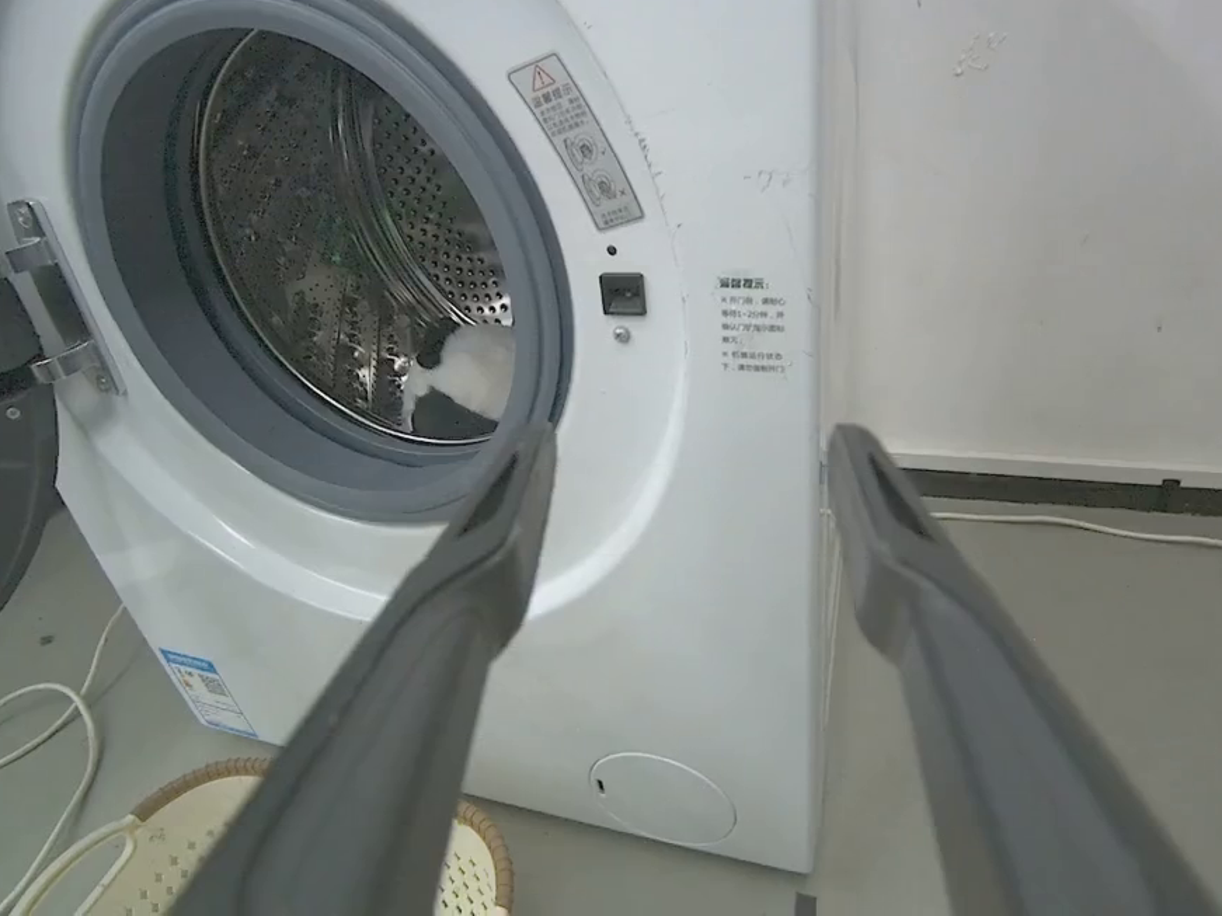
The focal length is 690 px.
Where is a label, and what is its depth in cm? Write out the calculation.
Location: (547, 90)
Opposite edges: (531, 62), (627, 224)
Apparent span = sqrt((627 - 531)**2 + (224 - 62)**2) = 188 px
Real span ~ 8.1 cm
Distance from the camera = focal length * real span / apparent span = 690 * 8.1 / 188 = 29.7 cm
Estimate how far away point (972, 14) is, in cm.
67.1
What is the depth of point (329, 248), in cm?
53.9
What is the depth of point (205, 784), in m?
0.494
